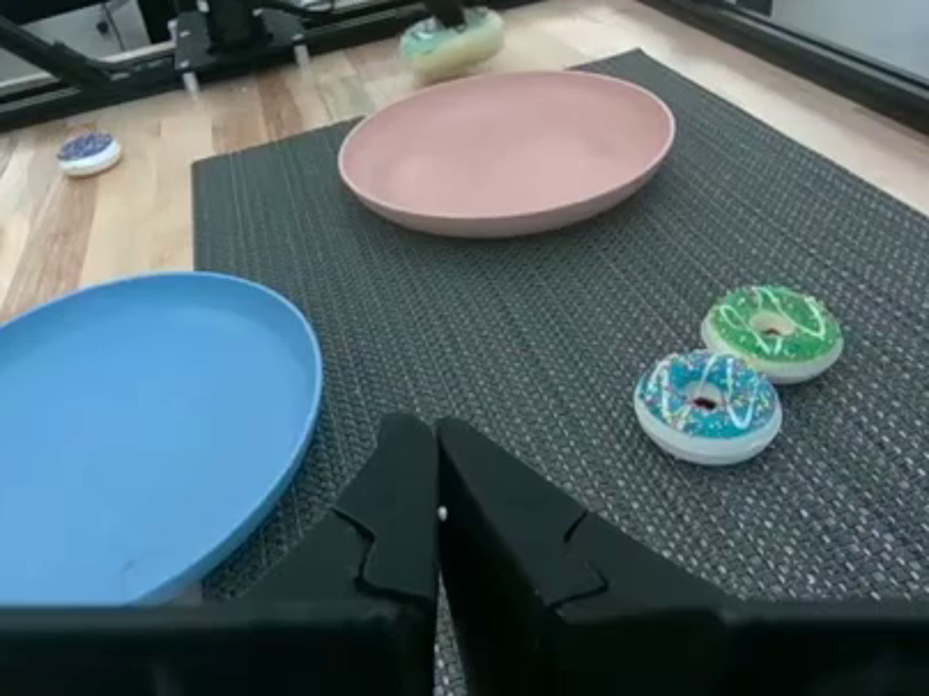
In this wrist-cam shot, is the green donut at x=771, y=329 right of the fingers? Yes.
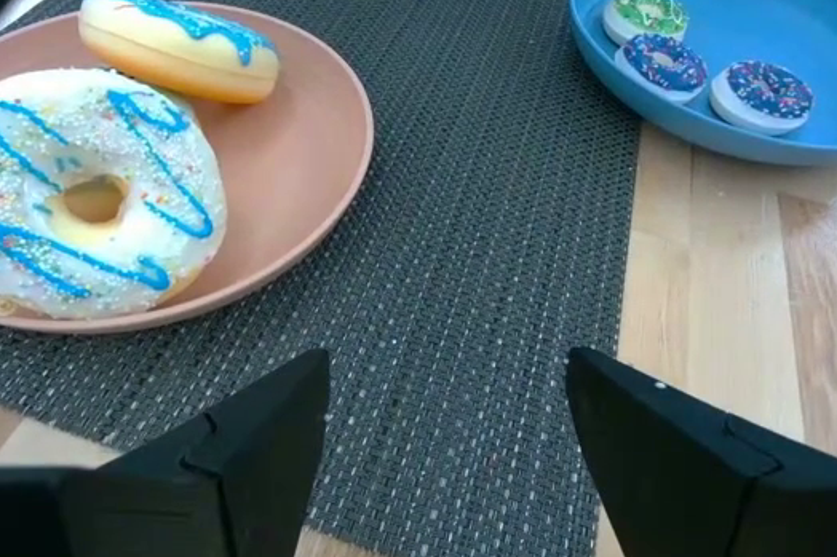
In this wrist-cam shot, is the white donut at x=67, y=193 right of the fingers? No.
